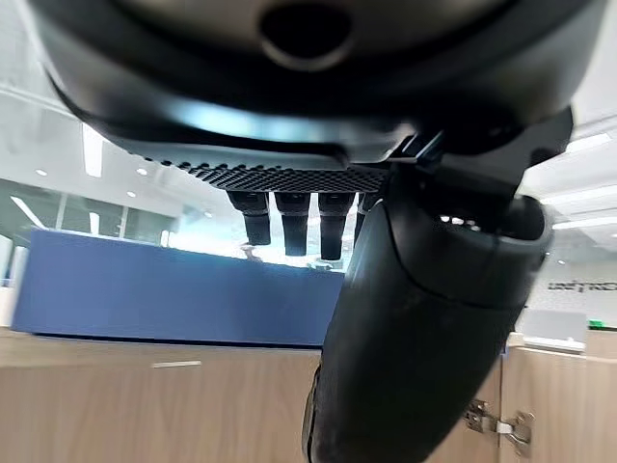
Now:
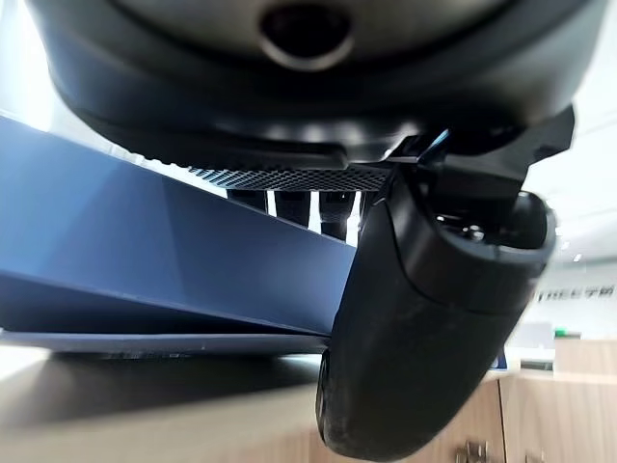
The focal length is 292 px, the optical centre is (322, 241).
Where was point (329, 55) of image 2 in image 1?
on the gripper
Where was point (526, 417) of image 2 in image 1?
[522, 382]
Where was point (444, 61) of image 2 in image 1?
on the gripper
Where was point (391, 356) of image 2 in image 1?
on the gripper
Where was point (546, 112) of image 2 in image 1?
on the gripper
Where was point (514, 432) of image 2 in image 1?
[510, 393]
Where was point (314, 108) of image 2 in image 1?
on the gripper
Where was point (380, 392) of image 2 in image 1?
on the gripper
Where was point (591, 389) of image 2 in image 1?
[581, 363]
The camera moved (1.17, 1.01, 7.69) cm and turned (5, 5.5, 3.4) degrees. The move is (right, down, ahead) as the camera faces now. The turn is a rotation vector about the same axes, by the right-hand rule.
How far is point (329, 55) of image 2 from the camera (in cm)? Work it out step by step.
In image 1: it moves with the camera, so can't triangulate
Depth by eye ≈ 4.4 cm
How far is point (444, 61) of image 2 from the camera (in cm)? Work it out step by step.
In image 1: it moves with the camera, so can't triangulate
Depth by eye ≈ 4.3 cm
